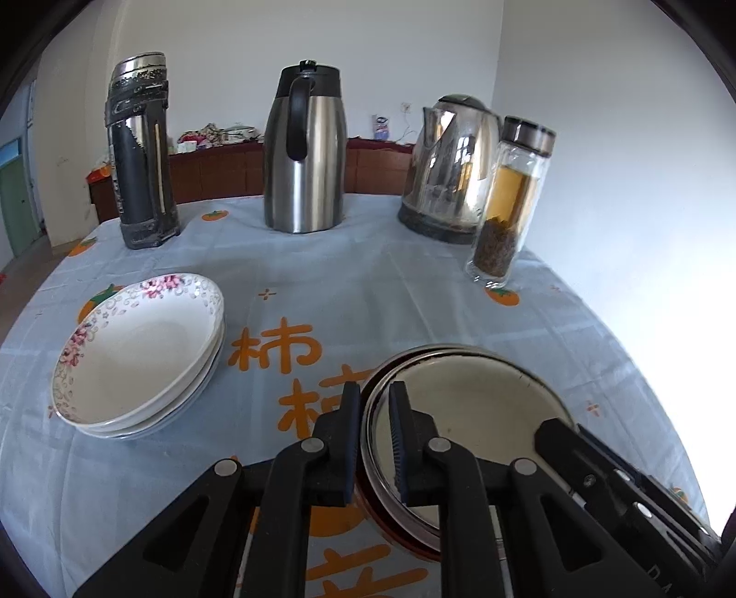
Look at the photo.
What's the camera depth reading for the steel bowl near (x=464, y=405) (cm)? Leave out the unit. 14.3
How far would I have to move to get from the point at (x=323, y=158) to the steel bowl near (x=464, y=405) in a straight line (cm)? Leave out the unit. 35.0
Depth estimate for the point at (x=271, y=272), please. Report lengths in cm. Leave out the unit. 31.3
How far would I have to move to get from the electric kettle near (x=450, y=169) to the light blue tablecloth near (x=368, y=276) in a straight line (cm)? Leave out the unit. 22.8
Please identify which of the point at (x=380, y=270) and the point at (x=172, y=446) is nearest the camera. point at (x=172, y=446)
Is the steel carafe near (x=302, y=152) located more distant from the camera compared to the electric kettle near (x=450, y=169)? No.
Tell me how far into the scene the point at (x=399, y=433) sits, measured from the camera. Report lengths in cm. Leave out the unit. 8.4
